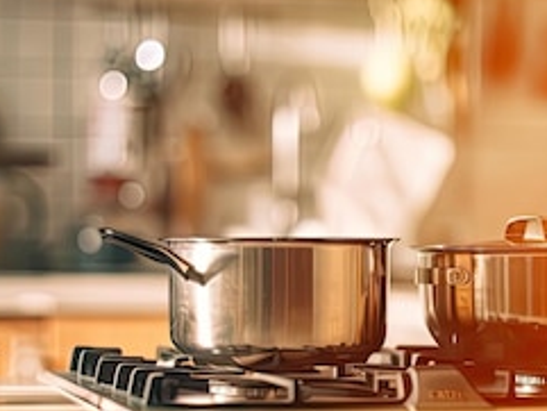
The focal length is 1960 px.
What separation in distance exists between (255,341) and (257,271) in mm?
61

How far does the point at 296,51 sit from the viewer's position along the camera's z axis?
434 centimetres

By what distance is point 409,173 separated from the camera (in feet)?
14.1

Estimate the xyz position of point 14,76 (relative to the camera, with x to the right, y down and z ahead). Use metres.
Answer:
(-0.56, -0.28, 4.25)

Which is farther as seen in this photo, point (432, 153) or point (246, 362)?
point (432, 153)

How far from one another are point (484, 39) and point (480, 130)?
20cm

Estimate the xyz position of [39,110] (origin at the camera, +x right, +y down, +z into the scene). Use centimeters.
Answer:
(-51, -21, 425)

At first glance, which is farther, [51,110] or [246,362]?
[51,110]

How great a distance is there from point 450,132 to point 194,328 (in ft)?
8.76

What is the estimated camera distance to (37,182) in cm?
423

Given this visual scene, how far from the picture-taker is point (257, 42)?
4.32m

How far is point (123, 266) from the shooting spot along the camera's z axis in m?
4.10

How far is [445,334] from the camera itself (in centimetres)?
176

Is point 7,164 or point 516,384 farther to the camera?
point 7,164

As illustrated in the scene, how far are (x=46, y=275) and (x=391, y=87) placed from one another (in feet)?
3.05

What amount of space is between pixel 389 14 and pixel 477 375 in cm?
262

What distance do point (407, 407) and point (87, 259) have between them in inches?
102

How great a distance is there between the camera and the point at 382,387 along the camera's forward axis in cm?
168

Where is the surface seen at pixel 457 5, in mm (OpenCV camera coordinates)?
(402, -436, 4265)

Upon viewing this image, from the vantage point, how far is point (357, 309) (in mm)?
1684

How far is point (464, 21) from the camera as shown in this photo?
14.0 feet
